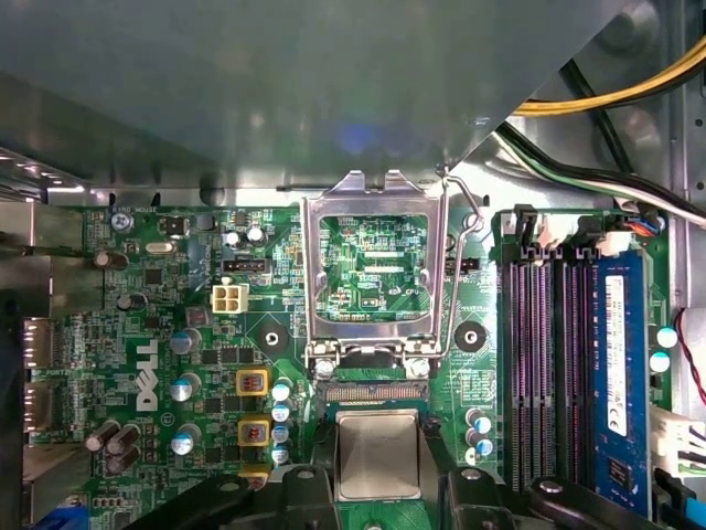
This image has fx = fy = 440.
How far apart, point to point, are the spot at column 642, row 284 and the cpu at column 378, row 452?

It comes to 4.1 in.

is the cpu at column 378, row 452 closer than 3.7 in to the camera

no

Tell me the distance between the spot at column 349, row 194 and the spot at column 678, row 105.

About 6.0 in apart.

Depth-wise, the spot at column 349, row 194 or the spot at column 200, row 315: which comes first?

The spot at column 349, row 194 is the nearer one.

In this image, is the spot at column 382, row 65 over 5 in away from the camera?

no

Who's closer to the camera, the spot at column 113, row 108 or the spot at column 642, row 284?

The spot at column 113, row 108 is the nearer one.

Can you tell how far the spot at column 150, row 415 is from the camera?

Approximately 6.4 in.

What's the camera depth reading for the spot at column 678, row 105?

Depth: 7.2 in.

